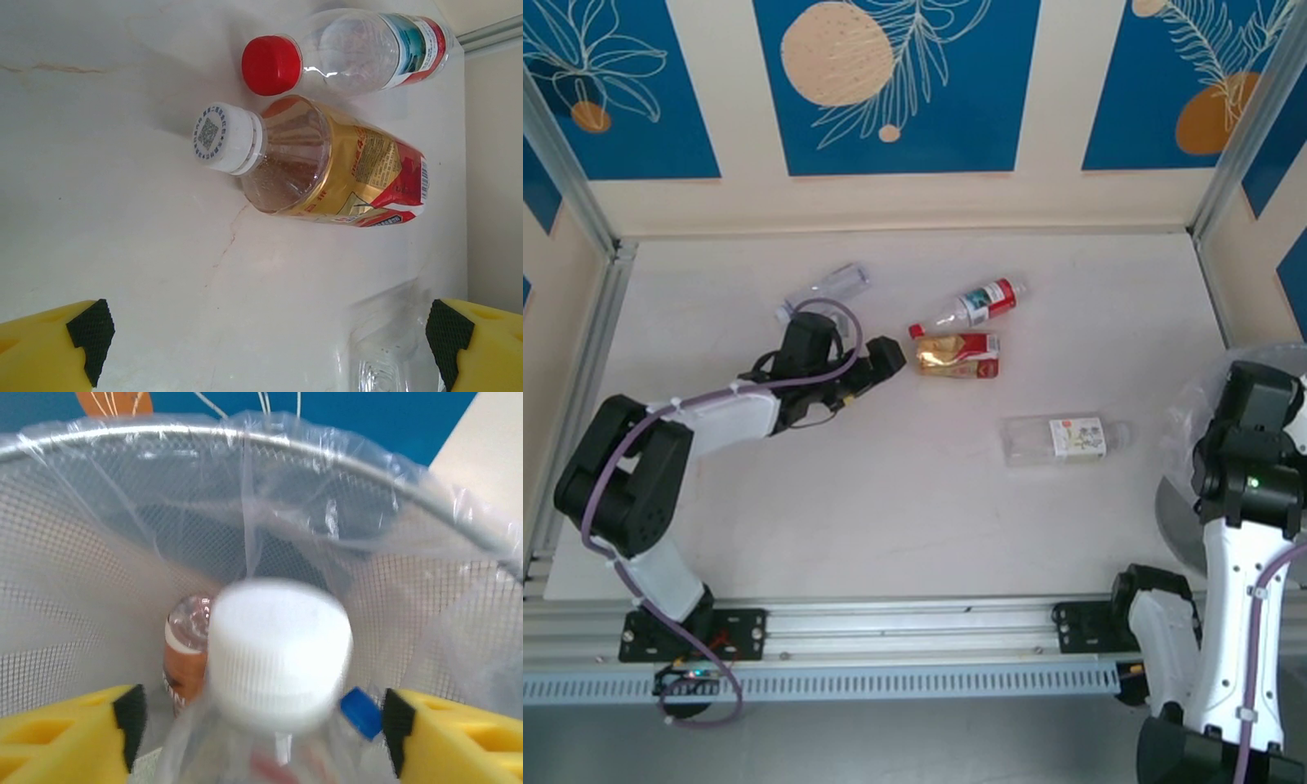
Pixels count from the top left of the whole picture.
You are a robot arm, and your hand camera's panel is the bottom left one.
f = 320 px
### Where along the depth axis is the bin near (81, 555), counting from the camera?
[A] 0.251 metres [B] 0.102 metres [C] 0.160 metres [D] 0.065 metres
[C]

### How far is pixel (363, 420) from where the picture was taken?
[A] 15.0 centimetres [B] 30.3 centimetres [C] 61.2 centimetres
[A]

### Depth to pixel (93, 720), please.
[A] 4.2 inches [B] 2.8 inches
[B]

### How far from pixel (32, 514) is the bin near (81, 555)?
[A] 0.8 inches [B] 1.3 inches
[B]

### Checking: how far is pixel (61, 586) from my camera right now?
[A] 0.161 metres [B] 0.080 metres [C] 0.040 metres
[A]

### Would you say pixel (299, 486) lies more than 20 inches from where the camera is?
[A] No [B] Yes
[A]

